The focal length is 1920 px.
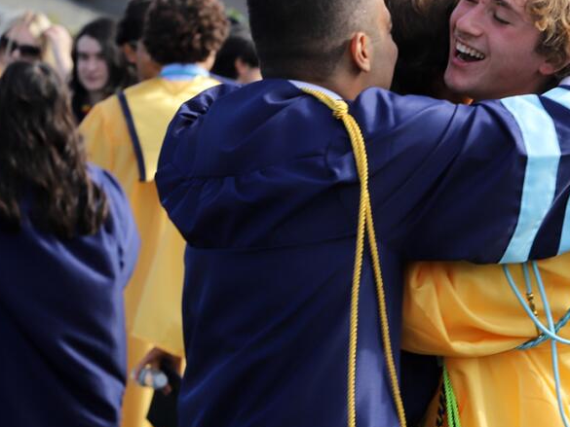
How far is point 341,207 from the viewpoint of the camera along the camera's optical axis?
3.11 m

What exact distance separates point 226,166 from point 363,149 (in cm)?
24

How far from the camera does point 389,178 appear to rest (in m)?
3.10

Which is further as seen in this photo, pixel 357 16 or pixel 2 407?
pixel 2 407

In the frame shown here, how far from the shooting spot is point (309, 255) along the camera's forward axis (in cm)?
312

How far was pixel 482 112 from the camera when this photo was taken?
3135mm

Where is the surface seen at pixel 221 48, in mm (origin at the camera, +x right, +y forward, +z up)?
(-236, 7235, 619)

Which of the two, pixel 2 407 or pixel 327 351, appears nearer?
pixel 327 351

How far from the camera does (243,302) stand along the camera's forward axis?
3.16 meters

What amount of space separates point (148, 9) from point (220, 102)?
402 cm

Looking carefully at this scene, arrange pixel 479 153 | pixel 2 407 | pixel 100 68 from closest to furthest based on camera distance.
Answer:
pixel 479 153 < pixel 2 407 < pixel 100 68

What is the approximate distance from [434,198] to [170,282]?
7.03ft

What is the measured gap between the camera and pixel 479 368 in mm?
3269

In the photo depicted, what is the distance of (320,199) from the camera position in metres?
3.10

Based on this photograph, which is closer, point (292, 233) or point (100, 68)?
point (292, 233)

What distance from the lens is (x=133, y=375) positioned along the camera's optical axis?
5.63 metres

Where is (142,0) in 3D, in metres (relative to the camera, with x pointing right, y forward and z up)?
(-0.56, 7.70, 0.85)

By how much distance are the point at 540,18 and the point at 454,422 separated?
2.34 feet

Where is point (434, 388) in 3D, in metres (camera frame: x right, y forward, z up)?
(0.26, 3.34, -0.31)

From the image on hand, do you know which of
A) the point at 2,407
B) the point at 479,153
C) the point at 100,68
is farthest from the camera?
the point at 100,68

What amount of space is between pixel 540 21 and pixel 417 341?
0.60 meters

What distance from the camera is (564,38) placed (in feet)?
11.0

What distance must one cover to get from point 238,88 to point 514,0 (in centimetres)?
51
